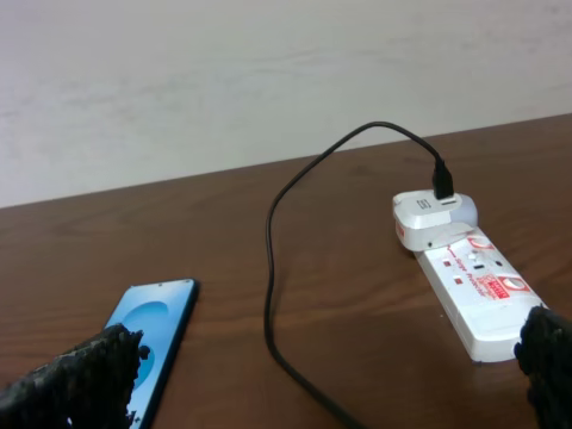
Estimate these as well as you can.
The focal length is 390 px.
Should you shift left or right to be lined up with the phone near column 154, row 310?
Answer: left
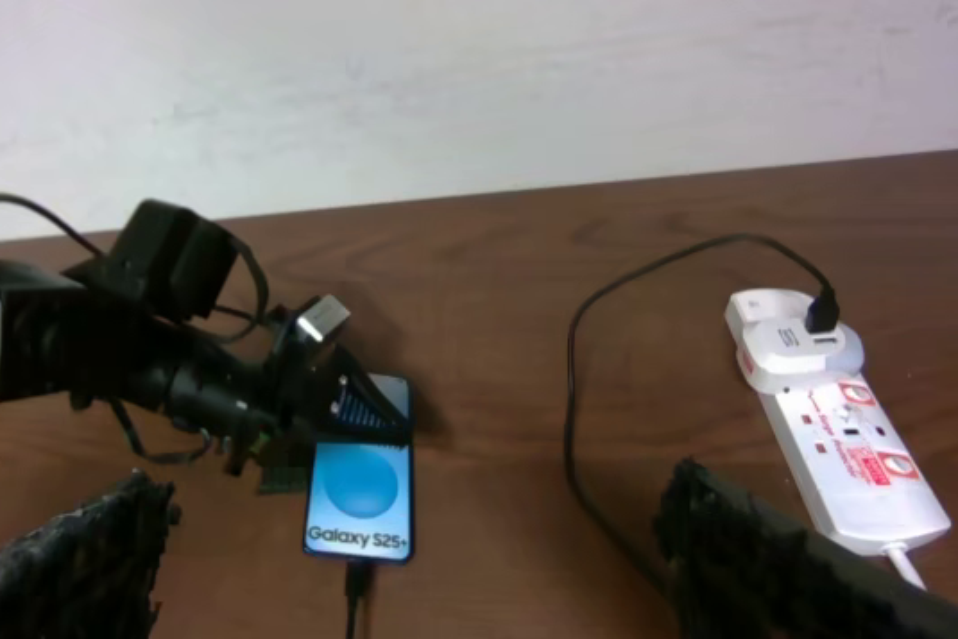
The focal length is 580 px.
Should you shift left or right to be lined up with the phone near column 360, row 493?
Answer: left
